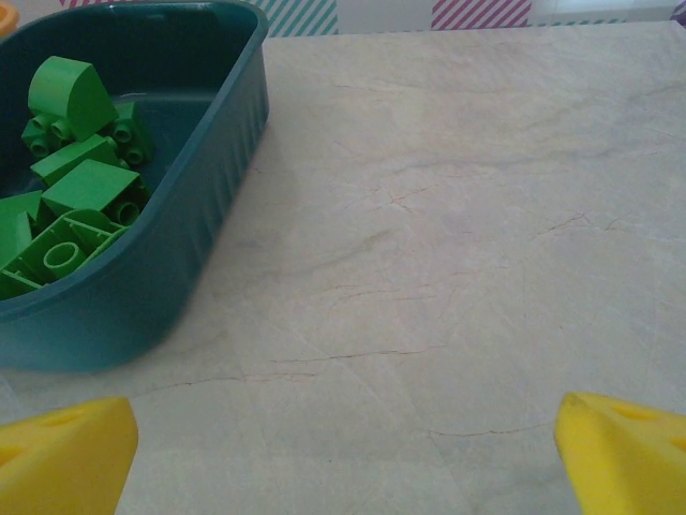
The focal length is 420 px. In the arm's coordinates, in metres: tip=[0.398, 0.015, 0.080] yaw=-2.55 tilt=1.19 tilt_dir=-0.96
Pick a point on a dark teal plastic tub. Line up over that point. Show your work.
Dark teal plastic tub: at (187, 59)
Going straight down, the gripper lands at: (355, 493)
Error right in the image ~ -0.109 m
Error up in the image ~ 0.262 m
Image right, in the arm's axes = (cos(yaw), sin(yaw)) = (cos(-2.55), sin(-2.55)) = (-0.830, -0.558)
Image up, in the arm's axes = (-sin(yaw), cos(yaw)) = (0.558, -0.830)
Move = error right * image right + error up * image up = -0.109 * (-0.830, -0.558) + 0.262 * (0.558, -0.830) = (0.237, -0.157) m
New position = tip + move = (0.398, 0.015) + (0.237, -0.157) = (0.635, -0.142) m
Length of the move = sqrt(0.237**2 + (-0.157)**2) = 0.284 m
Already lined up (within 0.02 m)? 0.284 >= 0.02, so no
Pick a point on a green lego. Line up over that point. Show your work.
Green lego: at (70, 102)
Going straight down, the gripper lands at: (355, 493)
Error right in the image ~ -0.144 m
Error up in the image ~ 0.171 m
Image right, in the arm's axes = (cos(yaw), sin(yaw)) = (cos(-2.55), sin(-2.55)) = (-0.830, -0.558)
Image up, in the arm's axes = (-sin(yaw), cos(yaw)) = (0.558, -0.830)
Move = error right * image right + error up * image up = -0.144 * (-0.830, -0.558) + 0.171 * (0.558, -0.830) = (0.215, -0.062) m
New position = tip + move = (0.398, 0.015) + (0.215, -0.062) = (0.613, -0.047) m
Length of the move = sqrt(0.215**2 + (-0.062)**2) = 0.224 m
Already lined up (within 0.02 m)? 0.224 >= 0.02, so no
